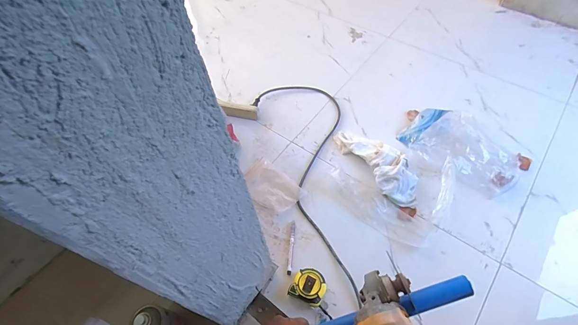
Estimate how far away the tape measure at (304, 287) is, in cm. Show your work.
Edges: (293, 278), (325, 293)
Physical size: about 7.8 cm
Apparent size = sqrt((325 - 293)^2 + (293 - 278)^2) = 35 px
Focal length: about 310 px
Distance from the camera = focal length * physical size / apparent size = 310 * 7.8 / 35 = 69.1 cm
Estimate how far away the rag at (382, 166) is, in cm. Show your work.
Edges: (339, 131), (414, 207)
Physical size: about 29.0 cm
Apparent size = sqrt((414 - 339)^2 + (207 - 131)^2) = 107 px
Distance from the camera = focal length * physical size / apparent size = 310 * 29.0 / 107 = 84.0 cm
